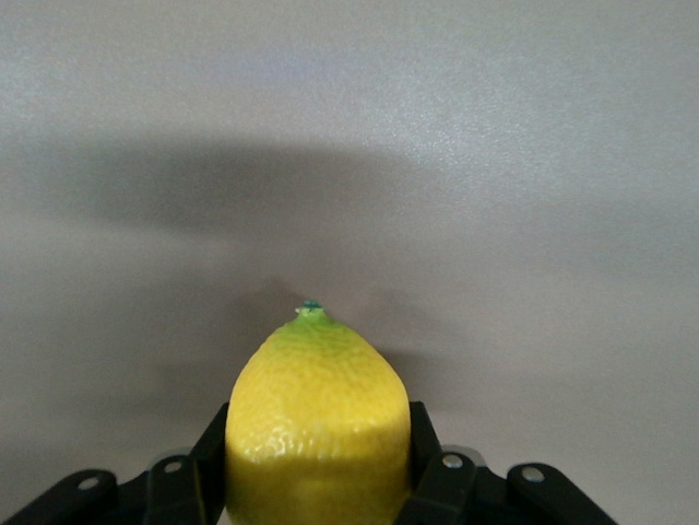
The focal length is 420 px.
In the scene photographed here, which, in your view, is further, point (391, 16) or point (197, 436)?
point (197, 436)

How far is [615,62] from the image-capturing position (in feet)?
0.48

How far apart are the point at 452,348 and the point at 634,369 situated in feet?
0.26

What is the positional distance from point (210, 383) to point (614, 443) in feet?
0.59

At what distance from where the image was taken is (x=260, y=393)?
12.6 cm

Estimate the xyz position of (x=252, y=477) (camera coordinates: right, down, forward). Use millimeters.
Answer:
(-27, 58, 113)

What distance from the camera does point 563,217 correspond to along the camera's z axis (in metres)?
0.16

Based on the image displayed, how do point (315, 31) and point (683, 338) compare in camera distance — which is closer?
point (315, 31)

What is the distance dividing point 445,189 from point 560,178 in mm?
44

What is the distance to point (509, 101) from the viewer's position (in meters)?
0.15

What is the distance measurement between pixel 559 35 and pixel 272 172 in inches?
4.41

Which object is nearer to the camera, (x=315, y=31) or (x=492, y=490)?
(x=492, y=490)

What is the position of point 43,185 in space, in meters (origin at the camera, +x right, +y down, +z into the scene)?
(-0.117, -0.030, 0.158)

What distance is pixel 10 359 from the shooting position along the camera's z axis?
0.18 metres

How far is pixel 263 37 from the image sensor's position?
0.15 meters

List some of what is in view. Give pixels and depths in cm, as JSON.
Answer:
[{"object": "lemon", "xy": [317, 421], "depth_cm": 11.5}]

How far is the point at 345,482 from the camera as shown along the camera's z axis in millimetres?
111

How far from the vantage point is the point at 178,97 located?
0.15m
